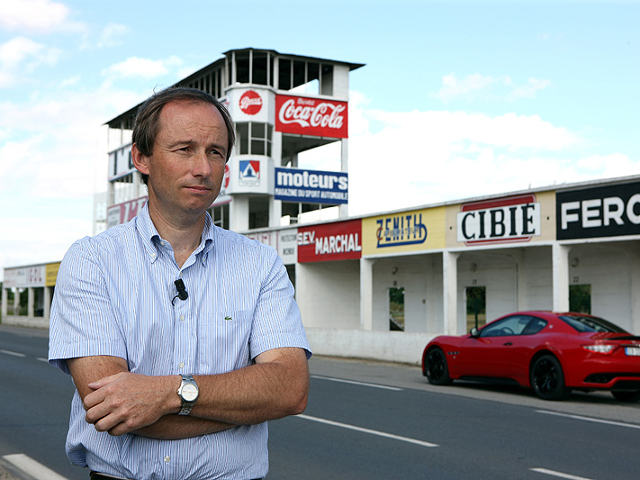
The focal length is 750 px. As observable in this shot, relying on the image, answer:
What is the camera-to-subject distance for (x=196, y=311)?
2.07m

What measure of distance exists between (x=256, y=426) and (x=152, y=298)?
0.47 meters

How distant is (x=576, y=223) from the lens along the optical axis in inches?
695

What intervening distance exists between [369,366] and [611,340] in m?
9.21

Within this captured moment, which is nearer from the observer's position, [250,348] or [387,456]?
[250,348]

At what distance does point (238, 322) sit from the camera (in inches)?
83.7

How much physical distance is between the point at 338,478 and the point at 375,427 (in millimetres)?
2717

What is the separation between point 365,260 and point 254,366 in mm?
23921

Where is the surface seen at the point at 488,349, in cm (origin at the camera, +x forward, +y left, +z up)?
(1398, -315, -205)

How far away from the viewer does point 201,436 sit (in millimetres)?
2024

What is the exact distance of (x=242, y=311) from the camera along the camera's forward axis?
214 cm

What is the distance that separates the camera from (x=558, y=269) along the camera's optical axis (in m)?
18.2

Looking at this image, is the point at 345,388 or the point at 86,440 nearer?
the point at 86,440

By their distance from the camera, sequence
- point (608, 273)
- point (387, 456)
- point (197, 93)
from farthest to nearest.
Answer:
point (608, 273)
point (387, 456)
point (197, 93)

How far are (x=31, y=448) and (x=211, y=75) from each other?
35161 mm

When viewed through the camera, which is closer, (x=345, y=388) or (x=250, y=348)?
(x=250, y=348)

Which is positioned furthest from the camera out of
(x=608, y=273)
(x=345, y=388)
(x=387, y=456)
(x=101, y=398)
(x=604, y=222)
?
(x=608, y=273)

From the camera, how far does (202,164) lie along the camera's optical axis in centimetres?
213

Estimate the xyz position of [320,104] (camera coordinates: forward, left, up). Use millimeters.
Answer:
(38254, -1, 6891)

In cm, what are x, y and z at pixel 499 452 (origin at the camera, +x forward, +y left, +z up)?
(792, -190, -225)

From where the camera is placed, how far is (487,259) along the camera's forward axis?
953 inches

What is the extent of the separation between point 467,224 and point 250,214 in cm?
2419

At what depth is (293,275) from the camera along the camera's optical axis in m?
37.0
